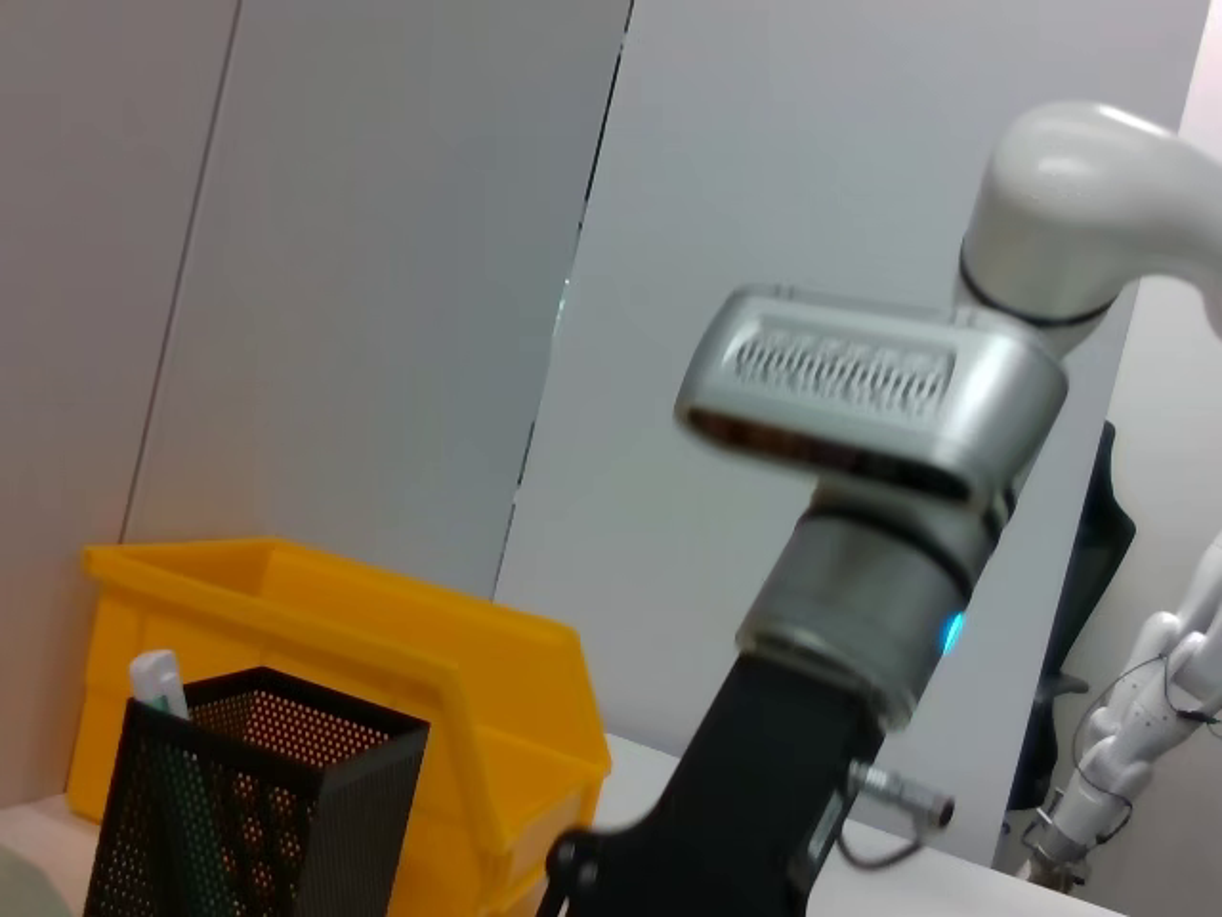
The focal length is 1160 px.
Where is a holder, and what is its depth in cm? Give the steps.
Pixel: (251, 810)
Endpoints: (111, 779), (403, 839)
Apparent span = sqrt((403 - 111)^2 + (839 - 779)^2) = 298 px
Actual span: about 9.7 cm
Depth = focal length * actual span / apparent span = 1160 * 9.7 / 298 = 37.8 cm
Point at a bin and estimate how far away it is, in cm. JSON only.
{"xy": [382, 658], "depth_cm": 45.9}
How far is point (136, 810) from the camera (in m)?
0.357
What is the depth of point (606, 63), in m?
0.884
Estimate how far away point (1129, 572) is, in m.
2.541
